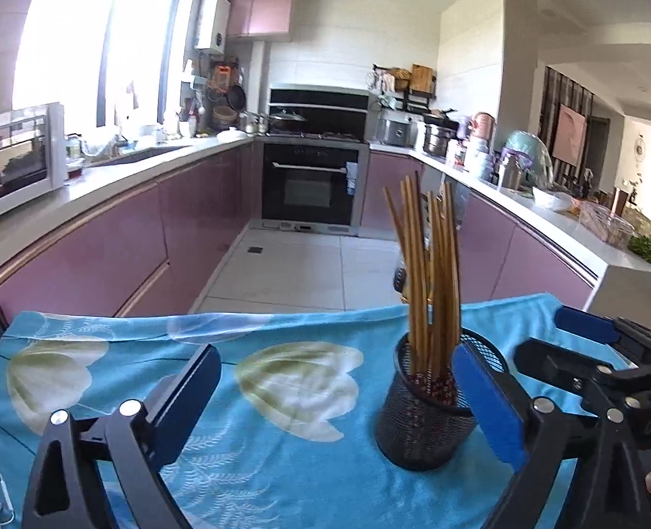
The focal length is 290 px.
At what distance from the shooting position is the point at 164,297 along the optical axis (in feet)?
3.301

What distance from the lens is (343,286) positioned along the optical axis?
5.690 ft

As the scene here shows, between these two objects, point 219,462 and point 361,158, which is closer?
point 219,462

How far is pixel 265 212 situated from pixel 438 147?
4.621 ft

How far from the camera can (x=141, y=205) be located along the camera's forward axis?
786 millimetres

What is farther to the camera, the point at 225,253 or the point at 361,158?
the point at 361,158

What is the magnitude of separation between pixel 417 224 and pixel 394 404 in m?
0.130

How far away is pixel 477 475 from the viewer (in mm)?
173

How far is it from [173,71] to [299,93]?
42.99 inches

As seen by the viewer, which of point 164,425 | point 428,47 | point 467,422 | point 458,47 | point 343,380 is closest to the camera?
point 164,425

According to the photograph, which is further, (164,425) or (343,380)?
(343,380)

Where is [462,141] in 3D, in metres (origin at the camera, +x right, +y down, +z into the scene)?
(0.872, -0.791, 1.625)

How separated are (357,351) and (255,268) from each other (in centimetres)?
159.3

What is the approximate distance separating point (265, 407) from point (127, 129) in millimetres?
1596

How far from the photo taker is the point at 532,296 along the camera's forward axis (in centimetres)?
43.0

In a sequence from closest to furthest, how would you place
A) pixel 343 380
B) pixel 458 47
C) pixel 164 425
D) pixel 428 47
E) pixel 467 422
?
1. pixel 164 425
2. pixel 467 422
3. pixel 343 380
4. pixel 458 47
5. pixel 428 47

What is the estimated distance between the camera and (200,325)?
0.305 meters

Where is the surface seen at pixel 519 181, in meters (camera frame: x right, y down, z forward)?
(0.864, -0.373, 1.069)

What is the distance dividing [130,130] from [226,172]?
2.131 ft

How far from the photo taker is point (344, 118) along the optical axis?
2295mm

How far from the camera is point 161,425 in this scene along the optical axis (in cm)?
6.3

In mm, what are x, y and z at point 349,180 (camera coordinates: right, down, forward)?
(181, -636, 2170)

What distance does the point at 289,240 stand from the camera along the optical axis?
222.4 centimetres
